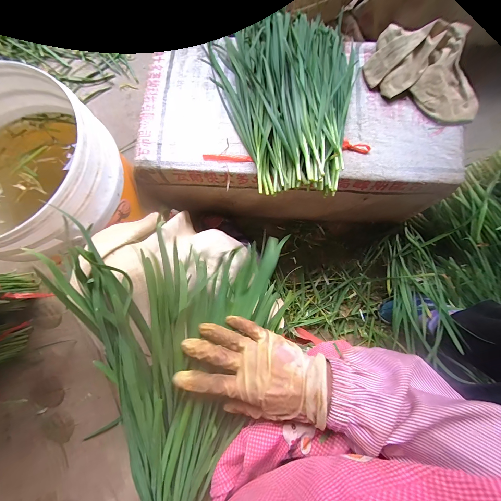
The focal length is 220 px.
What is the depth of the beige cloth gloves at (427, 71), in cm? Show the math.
Edges: (364, 79), (467, 79)
Actual span ≈ 21.2 cm
Span in the image = 467 - 364 = 103 px
Depth = focal length × actual span / span in the image = 220 × 21.2 / 103 = 45.3 cm
